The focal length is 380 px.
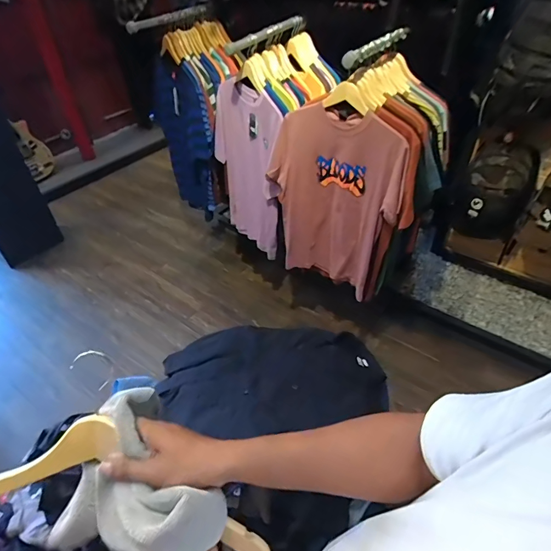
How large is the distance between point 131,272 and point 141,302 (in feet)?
1.086

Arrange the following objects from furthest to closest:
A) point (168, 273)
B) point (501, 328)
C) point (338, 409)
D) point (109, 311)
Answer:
point (168, 273) → point (109, 311) → point (501, 328) → point (338, 409)

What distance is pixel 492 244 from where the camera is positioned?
1.924 meters

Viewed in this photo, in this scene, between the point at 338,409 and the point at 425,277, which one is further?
the point at 425,277

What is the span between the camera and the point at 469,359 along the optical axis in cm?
174.1

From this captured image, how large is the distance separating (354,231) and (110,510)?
1.254 meters

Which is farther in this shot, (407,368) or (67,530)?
(407,368)

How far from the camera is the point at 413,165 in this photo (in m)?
1.169

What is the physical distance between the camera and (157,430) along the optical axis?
0.425 metres

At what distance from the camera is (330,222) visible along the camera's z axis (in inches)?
59.15

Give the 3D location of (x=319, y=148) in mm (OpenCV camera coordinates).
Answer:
(151, -437, 1304)

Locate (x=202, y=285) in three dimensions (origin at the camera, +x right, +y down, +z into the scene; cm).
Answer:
(-43.0, 6.2, 223.8)

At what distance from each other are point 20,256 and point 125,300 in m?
0.820

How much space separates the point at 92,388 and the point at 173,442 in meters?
1.493

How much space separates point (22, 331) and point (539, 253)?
2586mm

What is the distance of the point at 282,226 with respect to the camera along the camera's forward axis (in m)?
1.629

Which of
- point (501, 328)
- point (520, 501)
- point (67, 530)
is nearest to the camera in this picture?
point (520, 501)

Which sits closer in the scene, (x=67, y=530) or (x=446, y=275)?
(x=67, y=530)

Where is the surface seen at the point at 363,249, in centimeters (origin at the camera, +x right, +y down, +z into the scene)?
(34.5, -10.3, 149.1)

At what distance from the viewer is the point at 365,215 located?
54.82 inches

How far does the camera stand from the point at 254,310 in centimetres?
215.0

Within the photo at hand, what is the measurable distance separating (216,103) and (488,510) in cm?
179.6

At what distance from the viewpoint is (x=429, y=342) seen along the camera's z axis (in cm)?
186.3
